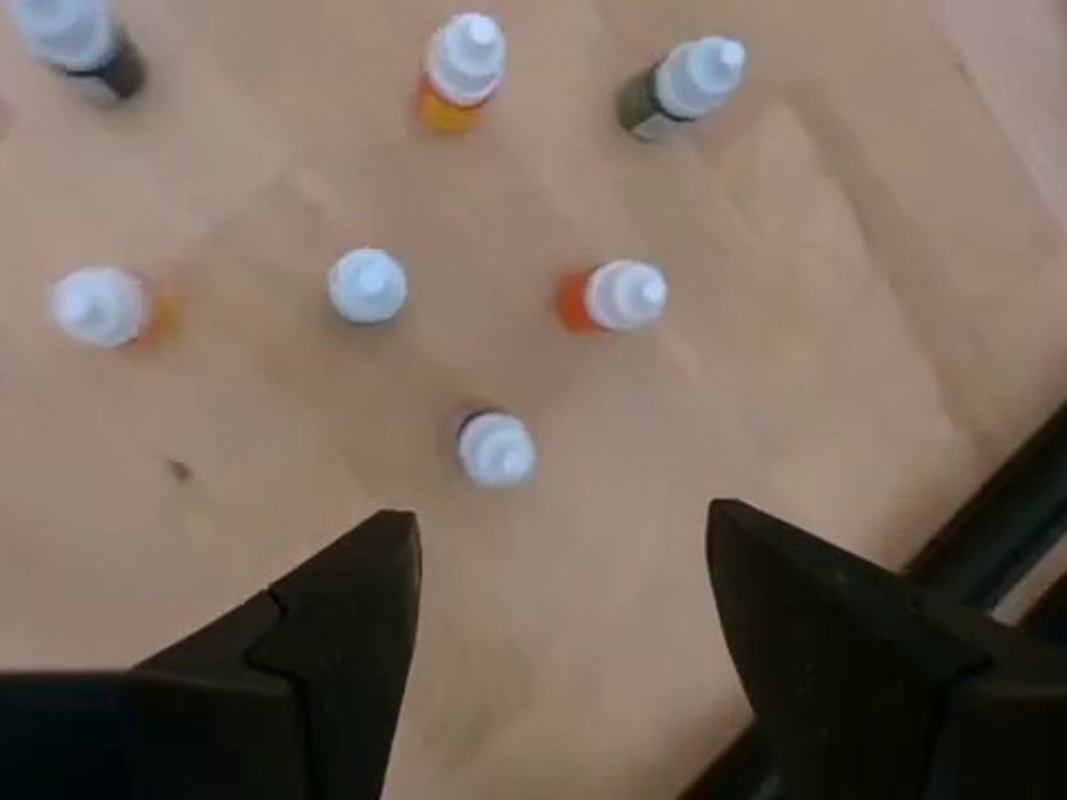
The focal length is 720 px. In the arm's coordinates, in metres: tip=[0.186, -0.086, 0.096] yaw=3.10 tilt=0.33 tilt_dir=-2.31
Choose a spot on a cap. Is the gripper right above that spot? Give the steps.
Cap: pixel (496, 443)
Spot straight below the gripper: (478, 449)
Gap right in the image ~ 0.005 m
Gap up in the image ~ 0.002 m
Image right, in the arm's axes = (cos(yaw), sin(yaw)) = (cos(3.10), sin(3.10)) = (-0.999, 0.042)
Image up, in the arm's axes = (-sin(yaw), cos(yaw)) = (-0.042, -0.999)
Move = gap right * image right + gap up * image up = 0.005 * (-0.999, 0.042) + 0.002 * (-0.042, -0.999) = (-0.005, -0.002) m
Goal = tip + move = (0.186, -0.086) + (-0.005, -0.002) = (0.181, -0.088) m
Length of the move = sqrt((-0.005)**2 + (-0.002)**2) = 0.005 m
Lined up (within 0.02 m)? 0.005 < 0.02, so yes
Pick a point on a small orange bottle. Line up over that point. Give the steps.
Small orange bottle: pixel (461, 78)
Spot straight below the gripper: (478, 449)
Gap right in the image ~ -0.005 m
Gap up in the image ~ 0.088 m
Image right, in the arm's axes = (cos(yaw), sin(yaw)) = (cos(3.10), sin(3.10)) = (-0.999, 0.042)
Image up, in the arm's axes = (-sin(yaw), cos(yaw)) = (-0.042, -0.999)
Move = gap right * image right + gap up * image up = -0.005 * (-0.999, 0.042) + 0.088 * (-0.042, -0.999) = (0.001, -0.088) m
Goal = tip + move = (0.186, -0.086) + (0.001, -0.088) = (0.187, -0.174) m
Length of the move = sqrt(0.001**2 + (-0.088)**2) = 0.088 m
Lined up before the move (within 0.02 m)? 0.088 >= 0.02, so no
